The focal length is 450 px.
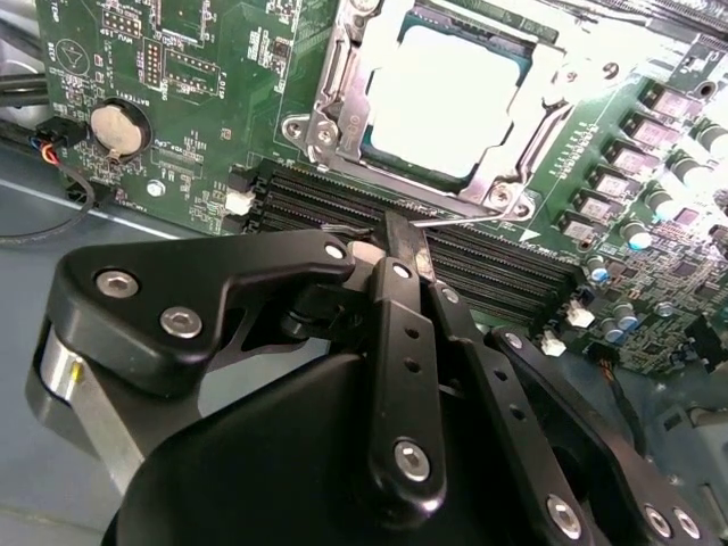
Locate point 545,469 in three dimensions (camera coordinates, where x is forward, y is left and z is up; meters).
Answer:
(0.073, -0.030, -0.032)

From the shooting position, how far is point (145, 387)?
0.225 feet

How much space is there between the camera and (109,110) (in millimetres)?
168

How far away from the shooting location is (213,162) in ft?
0.601

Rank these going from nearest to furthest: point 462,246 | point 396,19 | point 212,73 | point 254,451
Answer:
point 254,451, point 396,19, point 212,73, point 462,246

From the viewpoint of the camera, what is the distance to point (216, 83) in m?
0.163

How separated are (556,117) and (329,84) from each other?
0.255ft

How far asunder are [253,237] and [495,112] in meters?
0.096

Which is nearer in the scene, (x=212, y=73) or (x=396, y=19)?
(x=396, y=19)

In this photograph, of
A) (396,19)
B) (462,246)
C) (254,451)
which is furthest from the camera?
(462,246)

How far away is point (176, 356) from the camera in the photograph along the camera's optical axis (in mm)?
67

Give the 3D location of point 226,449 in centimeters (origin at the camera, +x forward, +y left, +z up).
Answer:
(6.1, 1.8, -2.4)

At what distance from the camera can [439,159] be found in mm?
162

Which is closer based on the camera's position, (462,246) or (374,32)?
(374,32)

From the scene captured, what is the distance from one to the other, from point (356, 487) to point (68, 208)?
0.628 ft

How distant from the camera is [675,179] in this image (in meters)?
0.164

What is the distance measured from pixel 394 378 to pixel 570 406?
0.160ft

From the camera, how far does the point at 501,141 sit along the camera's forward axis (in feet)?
0.515

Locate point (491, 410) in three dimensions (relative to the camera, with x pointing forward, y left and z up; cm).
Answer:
(8.2, -2.4, -2.6)

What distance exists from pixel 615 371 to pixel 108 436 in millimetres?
230

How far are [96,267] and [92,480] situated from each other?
0.084 m

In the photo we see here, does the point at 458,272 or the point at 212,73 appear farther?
the point at 458,272

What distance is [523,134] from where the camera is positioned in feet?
0.509
